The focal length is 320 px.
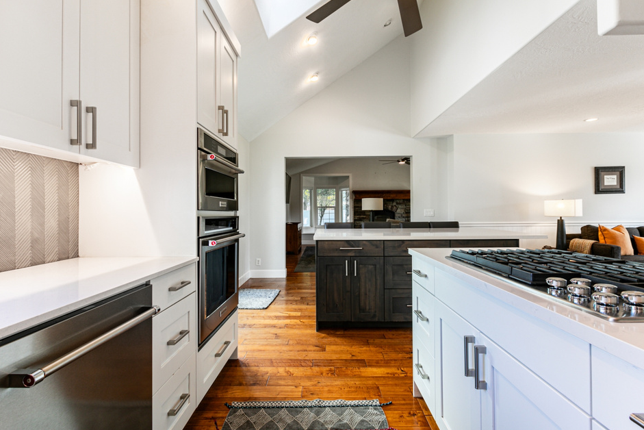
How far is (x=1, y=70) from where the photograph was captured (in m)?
0.89

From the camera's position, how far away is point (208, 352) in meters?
1.69

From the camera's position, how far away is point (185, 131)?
5.21 ft

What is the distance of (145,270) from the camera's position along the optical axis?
1.25 metres

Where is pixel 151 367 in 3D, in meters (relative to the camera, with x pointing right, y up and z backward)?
(-0.61, -0.55, -1.15)

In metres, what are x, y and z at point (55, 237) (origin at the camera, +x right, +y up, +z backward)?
(-1.25, -0.10, -1.51)

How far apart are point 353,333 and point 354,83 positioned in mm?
3877

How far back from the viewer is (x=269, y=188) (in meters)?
5.02

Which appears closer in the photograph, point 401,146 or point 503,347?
point 503,347

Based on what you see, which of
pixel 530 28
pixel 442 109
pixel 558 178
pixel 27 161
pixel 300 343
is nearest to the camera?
pixel 27 161

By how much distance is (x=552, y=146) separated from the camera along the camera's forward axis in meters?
4.69

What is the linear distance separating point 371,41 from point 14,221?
14.8ft

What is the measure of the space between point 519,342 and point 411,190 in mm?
4427

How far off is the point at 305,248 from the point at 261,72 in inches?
248

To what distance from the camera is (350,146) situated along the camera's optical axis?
5018 millimetres

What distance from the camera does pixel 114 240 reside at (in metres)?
1.62

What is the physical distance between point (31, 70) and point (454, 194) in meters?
4.71

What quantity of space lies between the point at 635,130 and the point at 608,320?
221 inches

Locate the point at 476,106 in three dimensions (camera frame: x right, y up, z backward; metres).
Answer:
(1.62, 1.14, -3.35)

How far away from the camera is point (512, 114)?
11.9ft

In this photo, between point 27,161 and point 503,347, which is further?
point 27,161

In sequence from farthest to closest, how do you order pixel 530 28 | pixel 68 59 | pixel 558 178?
pixel 558 178 > pixel 530 28 > pixel 68 59
